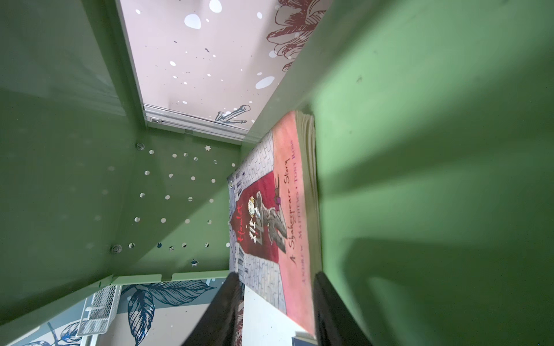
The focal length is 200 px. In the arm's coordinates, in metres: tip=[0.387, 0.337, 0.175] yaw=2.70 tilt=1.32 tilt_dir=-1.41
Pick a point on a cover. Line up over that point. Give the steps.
Cover: pixel (270, 255)
Going straight down, the gripper lands at: (330, 279)
Error right in the picture ≈ -0.065 m
Error up in the picture ≈ 0.016 m
Picture right, in the arm's axes = (cos(yaw), sin(yaw)) = (cos(2.70), sin(2.70)) = (-0.904, 0.427)
Picture up, in the arm's axes = (-sin(yaw), cos(yaw)) = (-0.427, -0.904)
Move = error right × picture right + error up × picture up = -0.065 × (-0.904, 0.427) + 0.016 × (-0.427, -0.904) = (0.052, -0.042) m
New position = tip + move = (0.387, 0.337) + (0.052, -0.042) = (0.439, 0.295) m
Distance to move = √(0.052² + (-0.042)²) = 0.067 m
Lined up to begin with (within 0.02 m)? 0.067 ≥ 0.02, so no
